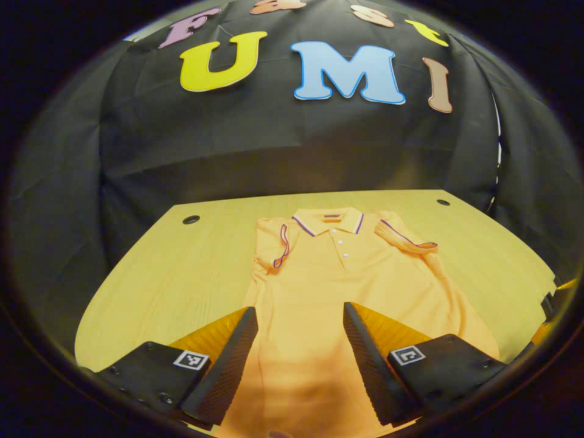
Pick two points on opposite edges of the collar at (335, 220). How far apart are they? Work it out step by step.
Real size ~ 16.3 cm
Edges: (297, 222), (362, 220)
Apparent size = sqrt((362 - 297)**2 + (222 - 220)**2) = 65 px
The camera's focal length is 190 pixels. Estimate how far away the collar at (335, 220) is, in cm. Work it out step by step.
Distance from the camera = focal length * real size / apparent size = 190 * 16.3 / 65 = 47.6 cm
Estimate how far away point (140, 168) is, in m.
0.576
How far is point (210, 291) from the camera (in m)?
0.286
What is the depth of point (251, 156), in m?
0.596
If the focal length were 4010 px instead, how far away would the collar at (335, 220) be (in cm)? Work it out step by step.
Distance from the camera = focal length * real size / apparent size = 4010 * 16.3 / 65 = 1005.6 cm
